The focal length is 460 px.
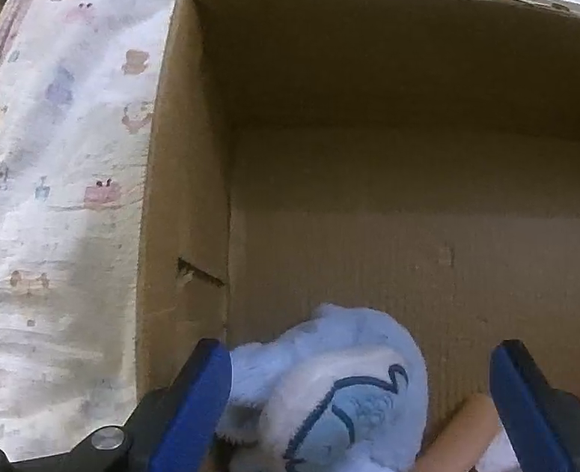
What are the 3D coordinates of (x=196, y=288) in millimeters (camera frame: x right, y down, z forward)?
(-33, 18, 159)

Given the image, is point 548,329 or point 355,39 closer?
point 355,39

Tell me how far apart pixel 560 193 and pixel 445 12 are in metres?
0.134

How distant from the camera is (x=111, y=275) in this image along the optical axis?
23.6cm

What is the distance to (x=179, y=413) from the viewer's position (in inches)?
3.50

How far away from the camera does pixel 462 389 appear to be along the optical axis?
0.196m

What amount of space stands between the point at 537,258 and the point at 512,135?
2.60 inches

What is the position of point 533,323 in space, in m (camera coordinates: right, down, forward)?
(0.119, 0.044, 0.201)

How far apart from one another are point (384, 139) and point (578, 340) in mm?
145

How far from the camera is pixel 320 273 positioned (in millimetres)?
212

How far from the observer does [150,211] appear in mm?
114

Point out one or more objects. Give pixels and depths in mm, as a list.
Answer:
- cardboard box (187, 162): 143 mm
- blue plush (343, 424): 144 mm

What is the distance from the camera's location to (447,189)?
21.7 cm

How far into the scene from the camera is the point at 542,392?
0.275 ft

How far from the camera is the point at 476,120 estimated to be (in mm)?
206

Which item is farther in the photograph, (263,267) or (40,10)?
(40,10)

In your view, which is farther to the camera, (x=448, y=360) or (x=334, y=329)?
(x=448, y=360)

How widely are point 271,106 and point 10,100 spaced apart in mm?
195
